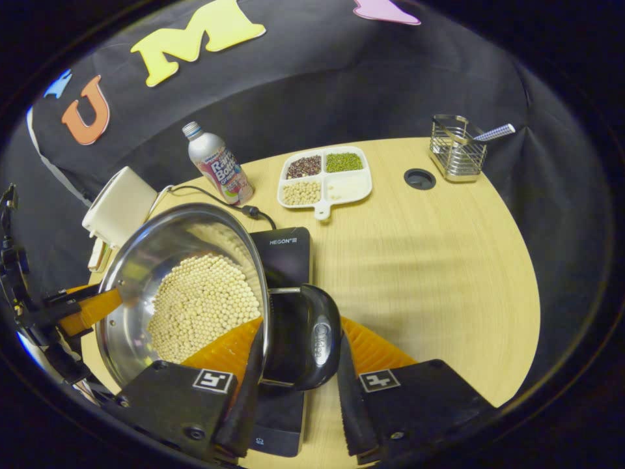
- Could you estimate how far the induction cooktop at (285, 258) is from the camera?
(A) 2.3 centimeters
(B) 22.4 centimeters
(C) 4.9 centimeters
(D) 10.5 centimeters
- (B) 22.4 centimeters
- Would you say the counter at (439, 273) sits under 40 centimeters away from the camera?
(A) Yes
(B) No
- (A) Yes
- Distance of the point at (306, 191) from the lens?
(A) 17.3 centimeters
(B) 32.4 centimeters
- (B) 32.4 centimeters
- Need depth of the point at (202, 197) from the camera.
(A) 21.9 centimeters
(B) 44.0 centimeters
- (B) 44.0 centimeters
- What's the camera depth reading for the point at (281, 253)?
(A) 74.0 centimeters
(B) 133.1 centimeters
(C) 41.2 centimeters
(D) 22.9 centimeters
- (D) 22.9 centimeters
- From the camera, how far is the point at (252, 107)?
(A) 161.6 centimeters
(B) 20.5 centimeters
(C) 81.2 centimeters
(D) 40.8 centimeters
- (D) 40.8 centimeters
